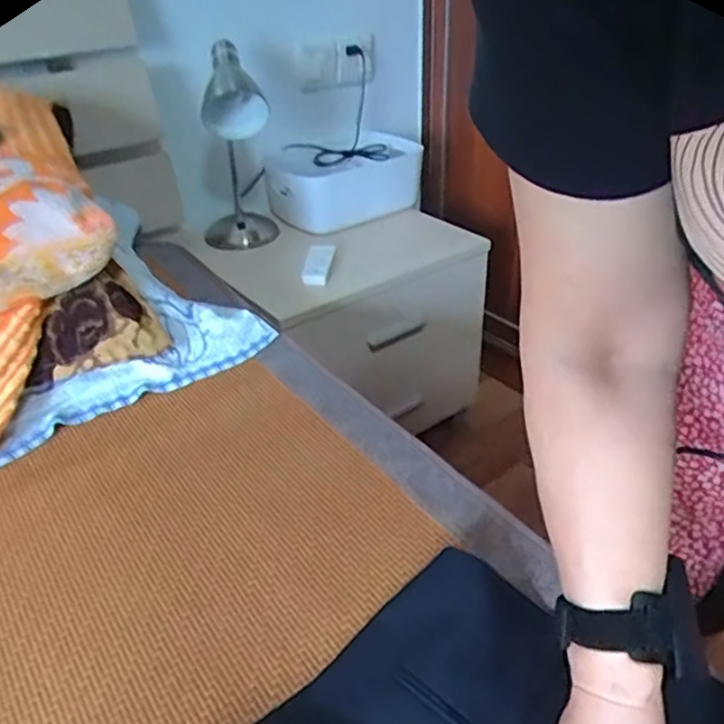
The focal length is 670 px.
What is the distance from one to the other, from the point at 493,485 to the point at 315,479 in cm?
74.6

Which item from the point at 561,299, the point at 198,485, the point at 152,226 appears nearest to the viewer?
the point at 561,299

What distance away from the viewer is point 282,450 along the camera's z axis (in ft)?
2.240

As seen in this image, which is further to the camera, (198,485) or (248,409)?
(248,409)

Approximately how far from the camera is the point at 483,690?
463mm

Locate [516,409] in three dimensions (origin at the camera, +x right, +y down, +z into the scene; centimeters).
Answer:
(32.9, 10.1, 142.5)

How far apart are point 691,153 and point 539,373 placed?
143 millimetres

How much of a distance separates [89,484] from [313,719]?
34.1 cm

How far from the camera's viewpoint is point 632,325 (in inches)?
13.29

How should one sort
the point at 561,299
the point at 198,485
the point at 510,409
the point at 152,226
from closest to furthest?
the point at 561,299 < the point at 198,485 < the point at 152,226 < the point at 510,409

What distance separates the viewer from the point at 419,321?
1.189m

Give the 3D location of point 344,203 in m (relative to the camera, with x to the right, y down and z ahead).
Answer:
(-0.033, -0.296, 1.252)

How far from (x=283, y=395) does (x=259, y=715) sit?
1.172 feet

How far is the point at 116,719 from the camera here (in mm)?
471

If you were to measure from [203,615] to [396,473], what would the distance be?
0.214m

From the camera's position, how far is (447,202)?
1.475 metres

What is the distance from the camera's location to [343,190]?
1258 millimetres

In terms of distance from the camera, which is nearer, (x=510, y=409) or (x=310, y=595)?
(x=310, y=595)

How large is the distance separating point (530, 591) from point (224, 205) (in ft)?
3.410

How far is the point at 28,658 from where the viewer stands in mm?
511

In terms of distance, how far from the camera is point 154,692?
48.7 cm

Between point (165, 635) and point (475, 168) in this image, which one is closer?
point (165, 635)

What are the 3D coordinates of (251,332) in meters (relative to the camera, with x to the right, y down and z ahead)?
(-0.141, -0.037, 0.851)
